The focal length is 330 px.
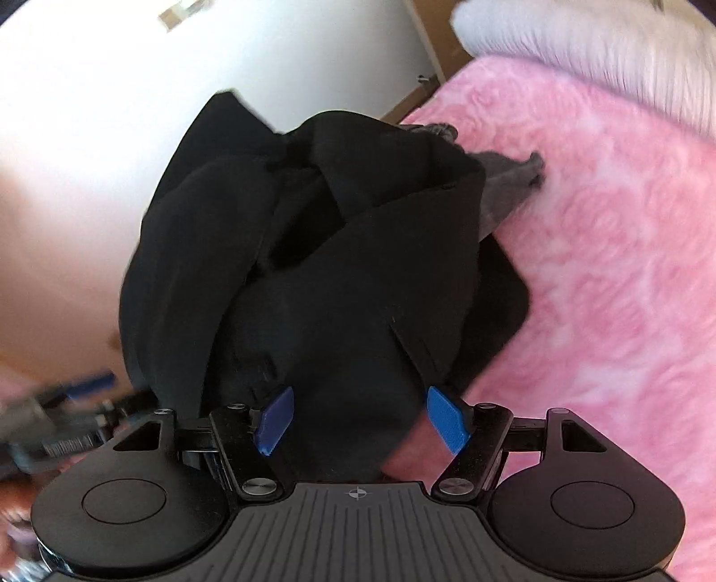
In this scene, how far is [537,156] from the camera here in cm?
32.5

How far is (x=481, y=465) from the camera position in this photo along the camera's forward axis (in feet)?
0.214

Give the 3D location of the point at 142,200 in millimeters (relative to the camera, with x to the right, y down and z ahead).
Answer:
(-691, -394, 910)

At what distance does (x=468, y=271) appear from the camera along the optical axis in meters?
0.177

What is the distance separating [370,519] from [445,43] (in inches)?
70.40

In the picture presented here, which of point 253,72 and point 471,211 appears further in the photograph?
point 253,72

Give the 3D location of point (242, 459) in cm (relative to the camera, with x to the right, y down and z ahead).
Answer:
(-2.4, 3.2, 6.9)

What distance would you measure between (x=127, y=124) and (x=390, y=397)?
44.67 inches

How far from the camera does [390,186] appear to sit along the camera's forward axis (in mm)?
171

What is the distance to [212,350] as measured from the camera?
0.484 ft

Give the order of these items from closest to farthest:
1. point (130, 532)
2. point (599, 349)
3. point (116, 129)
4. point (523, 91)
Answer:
point (130, 532)
point (599, 349)
point (523, 91)
point (116, 129)

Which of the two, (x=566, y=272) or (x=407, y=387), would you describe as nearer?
(x=407, y=387)

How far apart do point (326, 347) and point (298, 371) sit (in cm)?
1.6

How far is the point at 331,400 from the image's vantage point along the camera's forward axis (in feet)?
0.470

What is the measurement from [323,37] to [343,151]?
1.303 metres

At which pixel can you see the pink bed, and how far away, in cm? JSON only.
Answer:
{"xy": [618, 278], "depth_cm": 26.1}

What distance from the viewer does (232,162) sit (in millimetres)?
176

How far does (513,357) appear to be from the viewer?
0.281m
